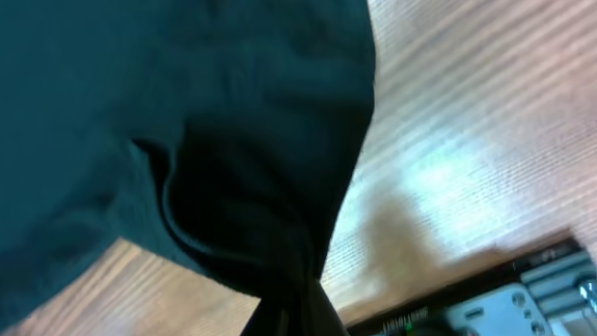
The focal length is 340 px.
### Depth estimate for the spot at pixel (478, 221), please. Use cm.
26.8 cm

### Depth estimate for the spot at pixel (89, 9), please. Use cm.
23.5 cm

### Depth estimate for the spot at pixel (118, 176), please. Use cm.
29.0 cm

